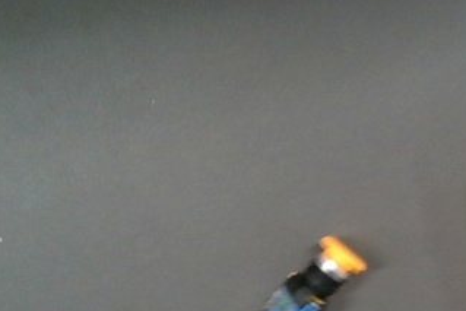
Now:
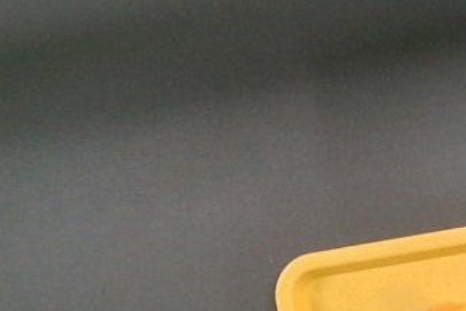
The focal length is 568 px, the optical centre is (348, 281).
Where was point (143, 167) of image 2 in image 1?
[304, 32]
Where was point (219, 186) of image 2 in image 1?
[405, 51]
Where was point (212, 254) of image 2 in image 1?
[398, 140]
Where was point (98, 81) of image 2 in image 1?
out of view
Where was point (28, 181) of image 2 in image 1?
[146, 61]
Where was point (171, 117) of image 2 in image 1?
out of view
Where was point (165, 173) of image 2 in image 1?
[333, 38]
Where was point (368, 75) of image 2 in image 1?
out of view
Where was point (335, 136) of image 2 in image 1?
out of view
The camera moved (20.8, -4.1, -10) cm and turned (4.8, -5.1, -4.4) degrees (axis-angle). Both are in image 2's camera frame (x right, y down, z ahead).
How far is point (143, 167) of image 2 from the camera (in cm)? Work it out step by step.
Match in image 1: (304, 32)
Lens distortion: small
Corrected for the turn = (304, 32) rotated by (-4.8, 5.1, 4.4) degrees = (372, 87)
Disparity in x = 372 − 143 = 229 px
Pixels from centre = 372 − 348 = 24 px
Depth = (focal length × move right − pixels from centre × move ahead) / disparity = (568 × 20.8 − 24 × (-10)) / 229 = (11814.4 − (-240)) / 229 = 12054.4 / 229 = 52.6 cm
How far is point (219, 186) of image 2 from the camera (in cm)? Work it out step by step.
Match in image 1: (405, 51)
Lens distortion: small
Corrected for the turn = (405, 51) rotated by (-4.8, 5.1, 4.4) degrees = (470, 109)
Disparity in x = 470 − 219 = 251 px
Pixels from centre = 470 − 348 = 122 px
Depth = (focal length × move right − pixels from centre × move ahead) / disparity = (568 × 20.8 − 122 × (-10)) / 251 = (11814.4 − (-1220)) / 251 = 13034.4 / 251 = 51.9 cm
